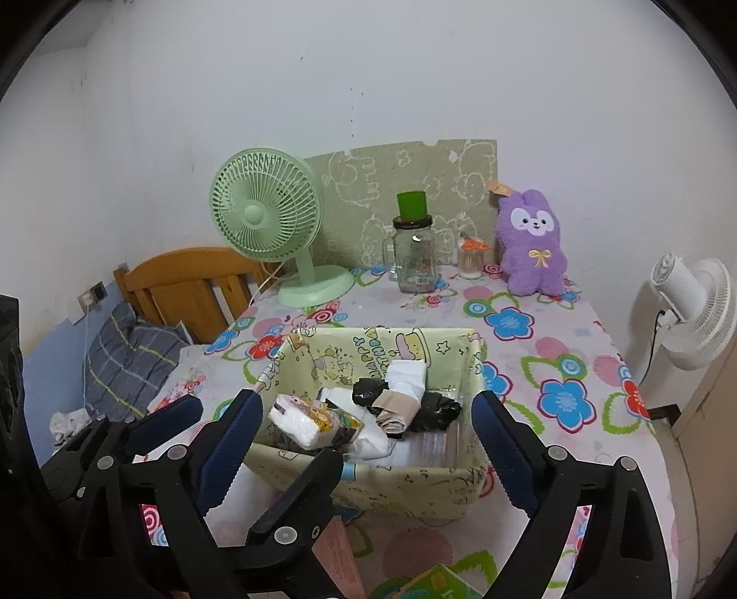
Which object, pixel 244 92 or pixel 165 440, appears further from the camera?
pixel 244 92

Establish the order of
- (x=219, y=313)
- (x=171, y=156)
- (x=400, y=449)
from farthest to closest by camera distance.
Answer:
(x=219, y=313), (x=171, y=156), (x=400, y=449)

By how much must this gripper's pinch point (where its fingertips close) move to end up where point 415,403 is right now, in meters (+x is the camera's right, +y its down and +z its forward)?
(0.040, 0.037, 0.099)

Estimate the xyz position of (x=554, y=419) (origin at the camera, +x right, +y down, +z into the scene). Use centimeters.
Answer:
(21.1, 11.5, 25.1)

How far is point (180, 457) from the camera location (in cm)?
6.3

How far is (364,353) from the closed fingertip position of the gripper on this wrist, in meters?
0.168

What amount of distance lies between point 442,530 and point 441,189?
58.8 cm

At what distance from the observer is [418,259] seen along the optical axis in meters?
0.496

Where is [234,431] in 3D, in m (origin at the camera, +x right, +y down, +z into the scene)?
(-0.045, 0.040, 0.084)

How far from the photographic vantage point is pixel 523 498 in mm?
61

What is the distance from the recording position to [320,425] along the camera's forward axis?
20.1 centimetres

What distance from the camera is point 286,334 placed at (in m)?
0.492

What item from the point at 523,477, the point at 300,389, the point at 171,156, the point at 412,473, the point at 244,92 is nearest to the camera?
the point at 523,477

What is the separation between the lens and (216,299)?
87.2 centimetres

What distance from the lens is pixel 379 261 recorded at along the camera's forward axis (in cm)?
67.7

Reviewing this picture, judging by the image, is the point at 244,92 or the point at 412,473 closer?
the point at 412,473

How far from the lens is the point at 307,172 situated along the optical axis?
1.331 feet

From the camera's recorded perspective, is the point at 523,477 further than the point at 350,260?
No

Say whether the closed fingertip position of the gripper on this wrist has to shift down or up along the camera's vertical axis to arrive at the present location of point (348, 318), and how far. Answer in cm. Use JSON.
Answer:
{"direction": "up", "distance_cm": 3.2}

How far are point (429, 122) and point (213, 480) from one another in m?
0.627

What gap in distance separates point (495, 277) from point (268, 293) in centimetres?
51.7

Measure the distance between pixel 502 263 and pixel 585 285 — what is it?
0.297 metres

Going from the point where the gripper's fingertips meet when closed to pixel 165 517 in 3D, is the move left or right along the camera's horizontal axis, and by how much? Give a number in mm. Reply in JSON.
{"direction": "left", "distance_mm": 48}

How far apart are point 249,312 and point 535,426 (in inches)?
22.28

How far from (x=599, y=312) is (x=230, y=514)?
2.879ft

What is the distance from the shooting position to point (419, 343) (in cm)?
27.6

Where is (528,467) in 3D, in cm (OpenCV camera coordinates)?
(4.6, 4.3, 6.3)
